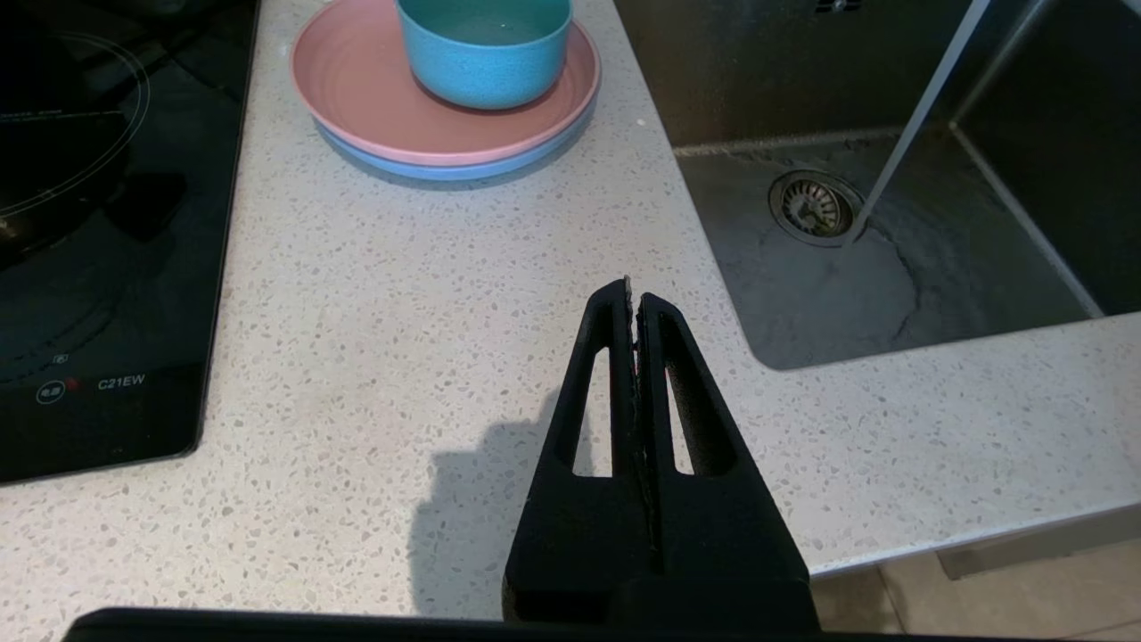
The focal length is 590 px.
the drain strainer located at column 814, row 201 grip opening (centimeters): 9.7
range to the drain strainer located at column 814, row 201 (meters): 0.657
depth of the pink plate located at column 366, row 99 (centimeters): 35.8
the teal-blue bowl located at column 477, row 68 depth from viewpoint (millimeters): 334
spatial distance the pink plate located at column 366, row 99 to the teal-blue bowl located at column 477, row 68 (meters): 0.077
